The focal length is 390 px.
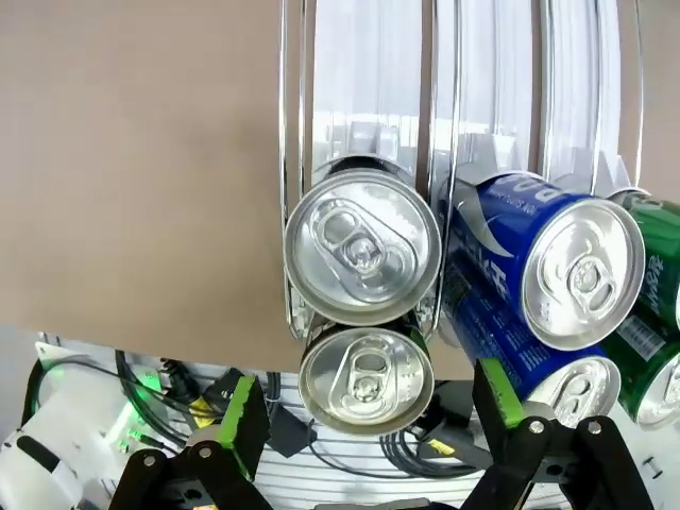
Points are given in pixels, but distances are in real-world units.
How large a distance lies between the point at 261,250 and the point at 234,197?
1.60 inches

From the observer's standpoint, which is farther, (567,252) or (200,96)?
(200,96)

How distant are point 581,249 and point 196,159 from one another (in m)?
0.227

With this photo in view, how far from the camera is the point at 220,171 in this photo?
24.1 cm

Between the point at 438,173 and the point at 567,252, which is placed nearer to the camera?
the point at 567,252

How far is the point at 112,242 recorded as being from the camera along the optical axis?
26.0 centimetres

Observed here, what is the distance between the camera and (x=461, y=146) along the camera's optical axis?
224mm

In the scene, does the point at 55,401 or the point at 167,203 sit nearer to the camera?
the point at 167,203

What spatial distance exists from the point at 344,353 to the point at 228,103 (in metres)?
0.176

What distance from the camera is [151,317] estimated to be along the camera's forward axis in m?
0.280

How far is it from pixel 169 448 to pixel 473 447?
0.416 m

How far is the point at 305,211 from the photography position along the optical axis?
127mm

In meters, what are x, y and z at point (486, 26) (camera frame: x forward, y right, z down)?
(0.197, 0.092, -0.147)

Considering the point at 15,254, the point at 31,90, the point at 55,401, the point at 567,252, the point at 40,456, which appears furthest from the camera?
the point at 55,401

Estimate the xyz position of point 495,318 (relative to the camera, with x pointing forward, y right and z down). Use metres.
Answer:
(0.154, 0.067, 0.025)

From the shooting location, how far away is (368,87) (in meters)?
0.215

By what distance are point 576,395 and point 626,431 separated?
0.470 meters

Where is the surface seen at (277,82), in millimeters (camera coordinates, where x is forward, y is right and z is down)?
(221, -38, -111)

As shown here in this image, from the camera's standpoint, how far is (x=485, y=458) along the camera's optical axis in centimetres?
43.6

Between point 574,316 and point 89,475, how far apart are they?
54.0cm

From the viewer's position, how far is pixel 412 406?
0.487 feet

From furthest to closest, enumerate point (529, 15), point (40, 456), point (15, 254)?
point (40, 456)
point (15, 254)
point (529, 15)

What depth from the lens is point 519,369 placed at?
4.94 inches
